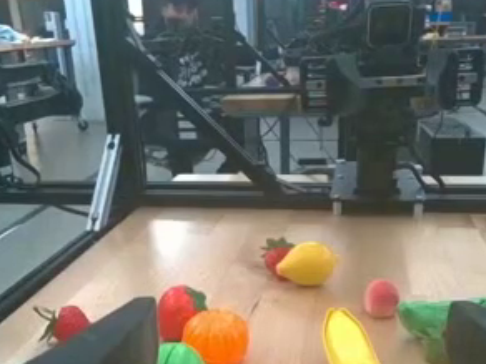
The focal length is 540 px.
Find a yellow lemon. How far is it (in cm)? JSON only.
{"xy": [307, 266], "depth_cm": 52.9}
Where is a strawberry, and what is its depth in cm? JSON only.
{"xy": [277, 248], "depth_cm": 56.4}
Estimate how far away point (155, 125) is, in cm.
91.0
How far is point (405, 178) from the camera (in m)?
0.789
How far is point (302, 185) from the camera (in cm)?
79.9
